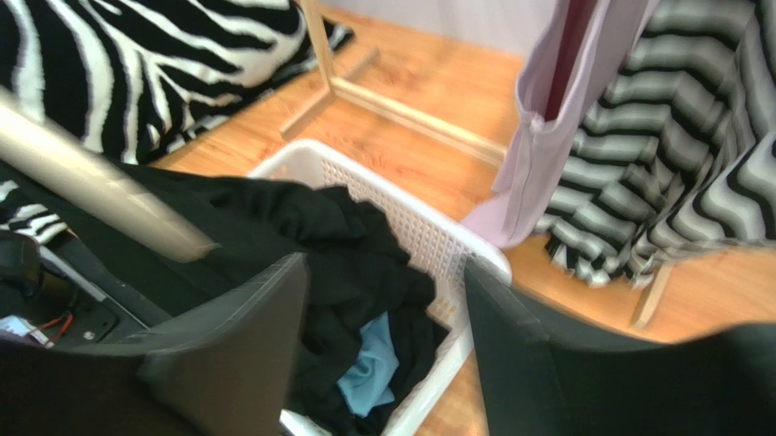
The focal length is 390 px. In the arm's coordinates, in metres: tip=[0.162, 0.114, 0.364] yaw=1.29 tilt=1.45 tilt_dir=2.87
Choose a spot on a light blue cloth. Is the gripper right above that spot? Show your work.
Light blue cloth: pixel (369, 367)
Spot straight below the gripper: (410, 385)
Error right in the picture ≈ -0.037 m
Error up in the picture ≈ 0.011 m
Picture right, in the arm's axes = (cos(yaw), sin(yaw)) = (cos(1.29), sin(1.29)) = (0.277, 0.961)
Picture up, in the arm's axes = (-sin(yaw), cos(yaw)) = (-0.961, 0.277)
Move = error right × picture right + error up × picture up = -0.037 × (0.277, 0.961) + 0.011 × (-0.961, 0.277) = (-0.021, -0.033) m
Target = tip + move = (0.162, 0.114) + (-0.021, -0.033) = (0.141, 0.081) m
Length of the move = √((-0.021)² + (-0.033)²) = 0.039 m
Lined up (within 0.02 m)? 0.039 ≥ 0.02, so no
